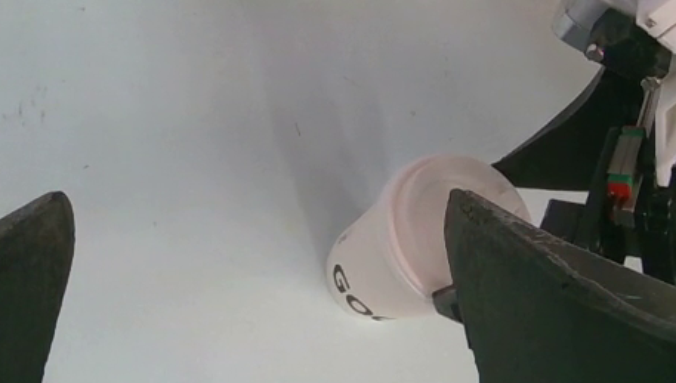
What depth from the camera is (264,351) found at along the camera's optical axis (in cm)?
39.9

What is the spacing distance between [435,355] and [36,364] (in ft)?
1.177

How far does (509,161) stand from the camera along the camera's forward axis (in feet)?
1.179

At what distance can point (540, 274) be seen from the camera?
0.104 m

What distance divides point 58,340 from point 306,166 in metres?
0.199

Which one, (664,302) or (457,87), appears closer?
(664,302)

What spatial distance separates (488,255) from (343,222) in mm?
328

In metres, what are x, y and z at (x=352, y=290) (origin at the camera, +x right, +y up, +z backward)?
(0.007, -0.059, -0.395)

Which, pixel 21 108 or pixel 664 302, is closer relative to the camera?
pixel 664 302

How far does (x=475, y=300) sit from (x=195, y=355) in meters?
0.280

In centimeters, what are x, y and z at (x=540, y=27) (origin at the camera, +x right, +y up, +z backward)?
(19.3, 15.9, -62.2)

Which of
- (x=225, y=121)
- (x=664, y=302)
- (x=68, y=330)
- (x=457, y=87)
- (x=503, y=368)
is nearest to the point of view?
(x=664, y=302)

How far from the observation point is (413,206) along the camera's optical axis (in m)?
0.340

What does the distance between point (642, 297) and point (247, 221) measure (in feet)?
1.134

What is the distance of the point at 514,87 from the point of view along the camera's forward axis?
57.6 cm

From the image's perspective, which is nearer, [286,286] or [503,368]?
[503,368]

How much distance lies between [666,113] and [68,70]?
34.2 centimetres

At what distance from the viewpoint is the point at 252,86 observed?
45.7 centimetres

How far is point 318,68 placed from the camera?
1.604ft

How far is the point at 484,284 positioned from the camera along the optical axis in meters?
0.129

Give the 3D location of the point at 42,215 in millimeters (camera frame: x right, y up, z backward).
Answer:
(-61, -5, -125)

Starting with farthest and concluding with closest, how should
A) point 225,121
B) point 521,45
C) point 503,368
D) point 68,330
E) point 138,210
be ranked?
1. point 521,45
2. point 225,121
3. point 138,210
4. point 68,330
5. point 503,368

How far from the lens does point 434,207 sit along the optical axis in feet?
1.130
